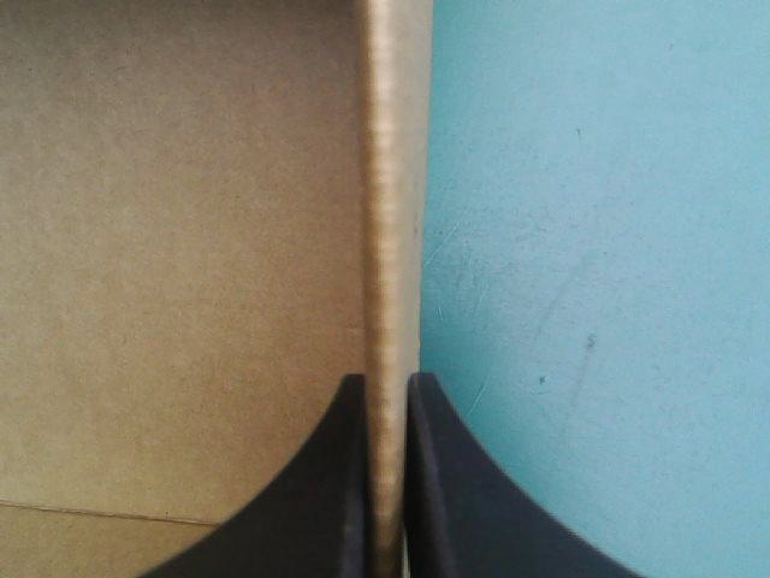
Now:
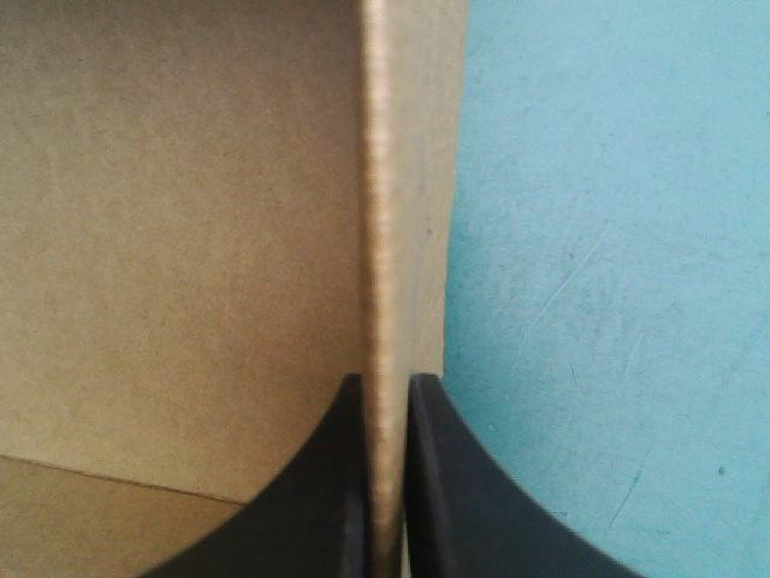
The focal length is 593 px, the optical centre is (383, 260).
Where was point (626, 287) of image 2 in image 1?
[465, 250]
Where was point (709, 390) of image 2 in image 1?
[521, 319]
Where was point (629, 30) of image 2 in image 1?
[468, 77]
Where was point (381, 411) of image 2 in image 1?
moved
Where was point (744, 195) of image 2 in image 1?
[545, 184]
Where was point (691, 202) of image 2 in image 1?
[509, 190]
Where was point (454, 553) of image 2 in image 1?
on the gripper
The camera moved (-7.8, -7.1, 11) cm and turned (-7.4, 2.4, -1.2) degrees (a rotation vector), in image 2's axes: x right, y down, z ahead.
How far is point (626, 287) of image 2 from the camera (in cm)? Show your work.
Same point in image 1: (465, 250)
Lens distortion: small
With the camera's turn undone = (465, 250) rotated by (7.4, -2.4, 1.2) degrees = (442, 175)
Disparity in x = 442 − 626 = -184 px
Pixels from centre = 442 − 383 = 59 px
Depth = (focal length × move right − pixels from centre × move ahead) ÷ disparity = (593 × (-7.8) − 59 × 11) ÷ (-184) = (-4625.4 − 649) ÷ (-184) = -5274.4 ÷ (-184) = 28.7 cm
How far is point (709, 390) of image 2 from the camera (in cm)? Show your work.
Same point in image 1: (521, 319)
Lens distortion: small
With the camera's turn undone = (521, 319) rotated by (7.4, -2.4, 1.2) degrees = (494, 245)
Disparity in x = 494 − 709 = -215 px
Pixels from centre = 494 − 383 = 111 px
Depth = (focal length × move right − pixels from centre × move ahead) ÷ disparity = (593 × (-7.8) − 111 × 11) ÷ (-215) = (-4625.4 − 1221) ÷ (-215) = -5846.4 ÷ (-215) = 27.2 cm
